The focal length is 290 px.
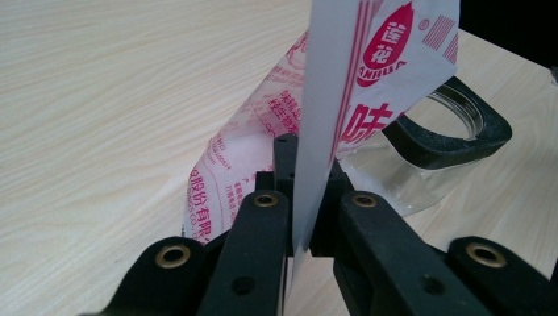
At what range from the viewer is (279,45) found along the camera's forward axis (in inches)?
14.10

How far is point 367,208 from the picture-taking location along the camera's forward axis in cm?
7.3

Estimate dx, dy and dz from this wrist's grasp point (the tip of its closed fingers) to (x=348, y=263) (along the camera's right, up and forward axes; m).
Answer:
(0.008, -0.025, -0.038)

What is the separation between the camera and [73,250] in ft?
0.573

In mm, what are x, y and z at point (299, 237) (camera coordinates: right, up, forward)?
(6, -22, 78)

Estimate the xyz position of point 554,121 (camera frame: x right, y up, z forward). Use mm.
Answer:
(322, 42, 331)

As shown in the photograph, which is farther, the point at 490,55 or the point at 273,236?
the point at 490,55

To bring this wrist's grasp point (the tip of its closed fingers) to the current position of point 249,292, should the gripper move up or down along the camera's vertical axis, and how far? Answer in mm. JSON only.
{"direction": "down", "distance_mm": 23}

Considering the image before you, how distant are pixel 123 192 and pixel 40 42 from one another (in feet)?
0.748

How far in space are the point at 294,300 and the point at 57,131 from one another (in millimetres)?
226

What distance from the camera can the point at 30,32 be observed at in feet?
1.023

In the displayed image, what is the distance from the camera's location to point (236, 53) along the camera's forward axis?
1.098 feet

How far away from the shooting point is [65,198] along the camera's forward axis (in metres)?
0.195

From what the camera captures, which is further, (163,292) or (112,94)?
(112,94)

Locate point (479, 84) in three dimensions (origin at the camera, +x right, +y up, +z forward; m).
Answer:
(0.256, 0.094, 0.362)

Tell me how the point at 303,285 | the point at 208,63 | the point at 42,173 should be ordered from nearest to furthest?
1. the point at 303,285
2. the point at 42,173
3. the point at 208,63

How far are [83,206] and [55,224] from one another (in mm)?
18

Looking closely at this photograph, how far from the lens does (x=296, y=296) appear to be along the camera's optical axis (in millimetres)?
174

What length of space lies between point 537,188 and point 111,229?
35.5 centimetres

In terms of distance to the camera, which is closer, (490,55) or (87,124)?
(87,124)

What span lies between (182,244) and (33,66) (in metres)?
0.324

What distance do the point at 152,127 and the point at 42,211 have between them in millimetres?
98

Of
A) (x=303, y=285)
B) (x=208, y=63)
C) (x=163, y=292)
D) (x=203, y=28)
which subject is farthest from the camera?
(x=203, y=28)

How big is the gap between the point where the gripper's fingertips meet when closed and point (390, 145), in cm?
8.7

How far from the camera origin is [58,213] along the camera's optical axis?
0.188 m

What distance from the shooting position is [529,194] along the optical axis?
9.99 inches

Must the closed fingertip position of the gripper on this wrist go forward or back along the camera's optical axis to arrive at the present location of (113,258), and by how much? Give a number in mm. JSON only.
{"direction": "forward", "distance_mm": 63}
